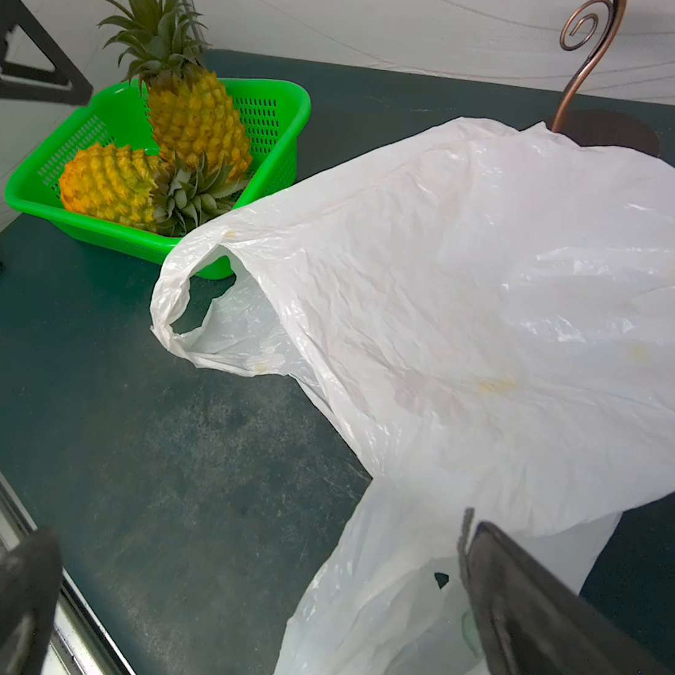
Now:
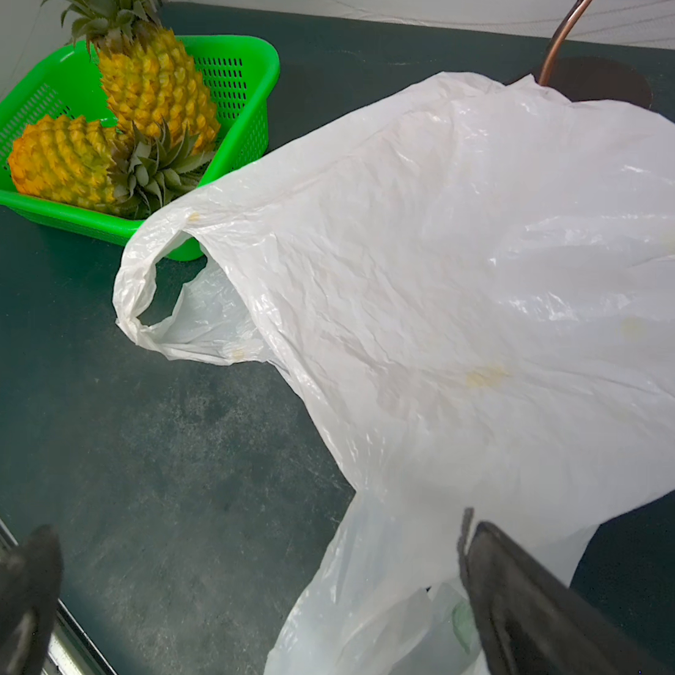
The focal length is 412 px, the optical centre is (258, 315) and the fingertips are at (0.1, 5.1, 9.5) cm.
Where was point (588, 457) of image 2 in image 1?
[591, 458]
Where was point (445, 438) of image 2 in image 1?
[457, 433]
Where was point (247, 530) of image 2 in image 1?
[263, 534]
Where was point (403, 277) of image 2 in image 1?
[421, 295]
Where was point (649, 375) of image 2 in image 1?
[651, 392]
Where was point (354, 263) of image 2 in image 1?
[376, 280]
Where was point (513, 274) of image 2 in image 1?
[524, 299]
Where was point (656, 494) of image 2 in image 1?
[655, 495]
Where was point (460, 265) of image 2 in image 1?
[474, 288]
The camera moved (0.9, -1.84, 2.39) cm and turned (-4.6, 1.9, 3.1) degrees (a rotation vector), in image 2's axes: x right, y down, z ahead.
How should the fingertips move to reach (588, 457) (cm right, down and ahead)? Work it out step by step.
Match in image 1: (591, 458)
Lens distortion: small
Without the rotation = (591, 458) rotated by (4.6, -1.9, -3.1) degrees = (568, 402)
Parallax in y = 402 - 457 = -55 px
Pixels from centre = 402 - 315 = 87 px
Depth = (focal length × move down - pixels from centre × move ahead) / parallax = (412 × (-1.84) - 87 × 2.39) / (-55) = (-758.08 - 207.93) / (-55) = -966.01 / (-55) = 17.6 cm
Right of the camera ≈ 14.1 cm
Down from the camera ≈ 5.7 cm
From the fingertips = (right, down, depth) - fingertips = (14.1, 5.7, 17.6) - (0.1, 5.1, 9.5) = (14.0, 0.6, 8.1) cm
Is that point where the fingertips would close? no
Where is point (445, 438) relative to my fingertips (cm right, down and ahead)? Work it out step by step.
Match in image 1: (457, 433)
Lens distortion: small
Without the rotation = (457, 433) rotated by (4.6, -1.9, -3.1) degrees = (442, 386)
Parallax in y = 386 - 438 = -52 px
Pixels from centre = 386 - 315 = 71 px
Depth = (focal length × move down - pixels from centre × move ahead) / parallax = (412 × (-1.84) - 71 × 2.39) / (-52) = (-758.08 - 169.69) / (-52) = -927.77 / (-52) = 17.8 cm
Right of the camera ≈ 8.0 cm
Down from the camera ≈ 4.9 cm
From the fingertips = (right, down, depth) - fingertips = (8.0, 4.9, 17.8) - (0.1, 5.1, 9.5) = (7.9, -0.2, 8.3) cm
Is that point where the fingertips would close? no
